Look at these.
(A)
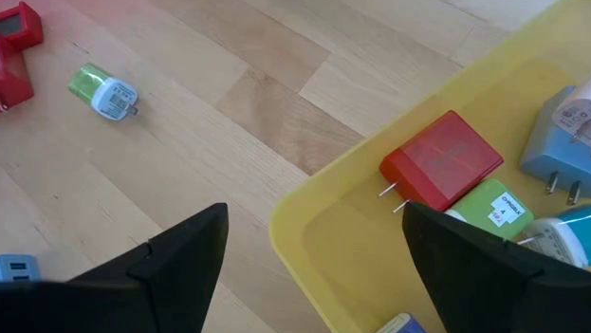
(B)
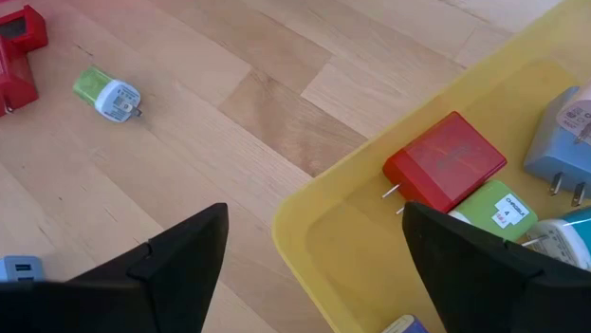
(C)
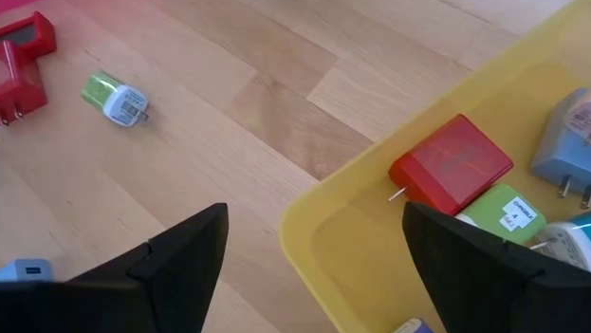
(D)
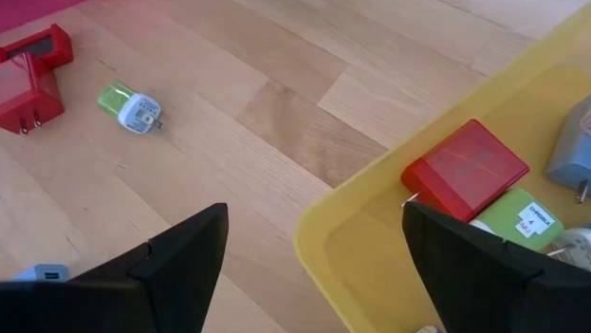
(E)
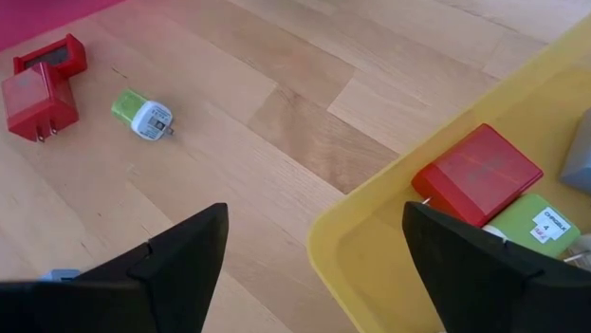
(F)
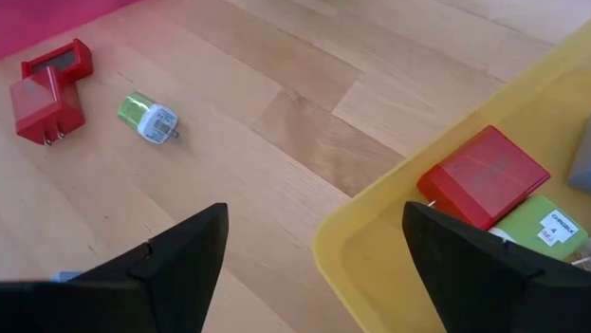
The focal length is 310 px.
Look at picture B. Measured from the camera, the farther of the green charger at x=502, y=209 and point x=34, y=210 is point x=34, y=210.
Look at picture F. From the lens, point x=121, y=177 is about 10.0 in away.
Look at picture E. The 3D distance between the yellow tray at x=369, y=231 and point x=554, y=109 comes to 6.2 in.
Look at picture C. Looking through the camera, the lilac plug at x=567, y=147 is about 7.2 in away.
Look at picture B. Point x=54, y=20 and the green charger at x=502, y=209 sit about 15.7 in from each other.
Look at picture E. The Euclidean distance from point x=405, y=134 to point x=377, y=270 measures 3.9 in.
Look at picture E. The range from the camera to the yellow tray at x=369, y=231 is 8.2 in.
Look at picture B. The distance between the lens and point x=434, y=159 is 7.3 in.
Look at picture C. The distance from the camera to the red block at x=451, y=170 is 7.2 in.
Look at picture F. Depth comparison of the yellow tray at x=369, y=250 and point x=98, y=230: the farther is point x=98, y=230.
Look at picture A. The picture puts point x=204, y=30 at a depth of 10.5 in.
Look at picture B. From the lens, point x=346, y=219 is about 8.2 in away.
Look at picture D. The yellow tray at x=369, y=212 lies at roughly 8.3 in from the camera.
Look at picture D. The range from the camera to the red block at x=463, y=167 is 7.3 in.
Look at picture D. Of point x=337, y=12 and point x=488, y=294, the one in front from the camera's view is point x=488, y=294.
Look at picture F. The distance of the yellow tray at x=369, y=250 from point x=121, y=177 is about 8.1 in.
